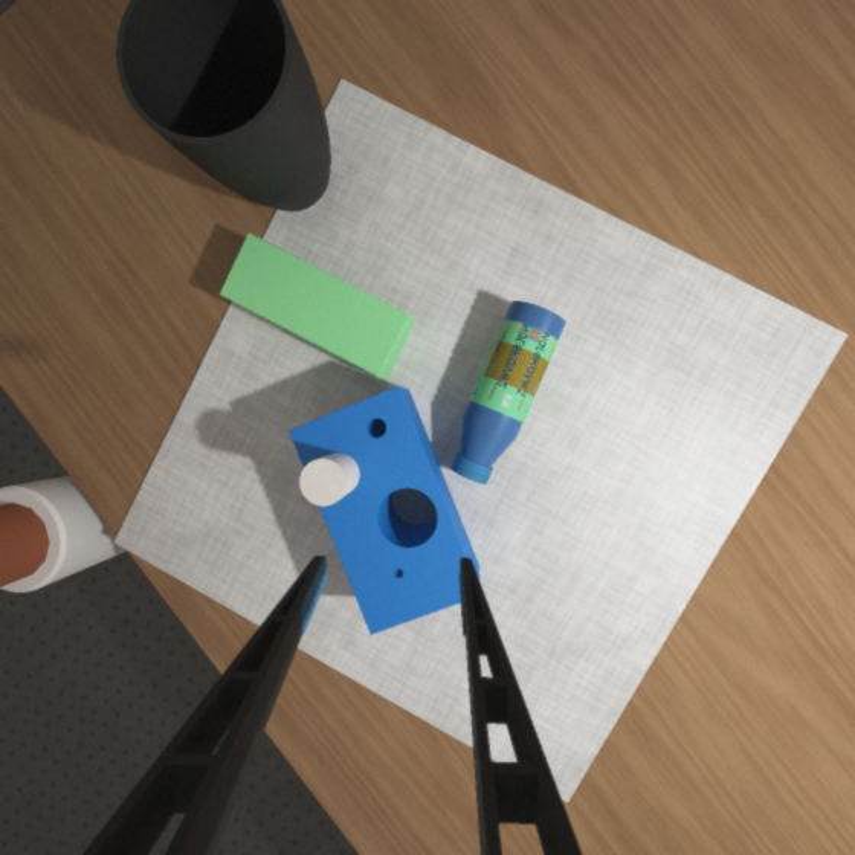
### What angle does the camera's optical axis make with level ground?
roughly 85 deg

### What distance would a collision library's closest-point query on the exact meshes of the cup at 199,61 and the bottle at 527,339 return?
roughly 6 inches

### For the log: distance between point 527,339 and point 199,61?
roughly 11 inches

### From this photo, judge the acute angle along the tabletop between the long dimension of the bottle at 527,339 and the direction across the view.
roughly 67 deg

